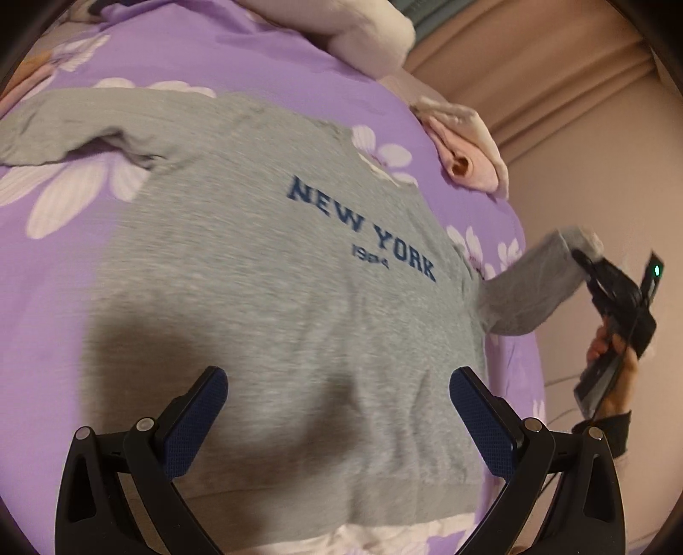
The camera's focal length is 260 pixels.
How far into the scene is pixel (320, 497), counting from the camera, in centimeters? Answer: ~12.6 centimeters
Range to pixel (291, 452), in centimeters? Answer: ~13.2 centimeters
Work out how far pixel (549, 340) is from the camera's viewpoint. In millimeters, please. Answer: ~860 millimeters
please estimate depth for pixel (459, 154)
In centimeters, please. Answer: ~45.0 centimeters
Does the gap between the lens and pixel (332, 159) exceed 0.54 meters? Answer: no
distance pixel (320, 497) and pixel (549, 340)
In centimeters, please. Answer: ~117.5 centimeters
